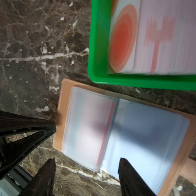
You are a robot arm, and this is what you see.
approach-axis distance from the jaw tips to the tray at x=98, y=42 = 62 mm
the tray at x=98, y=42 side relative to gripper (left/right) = Right
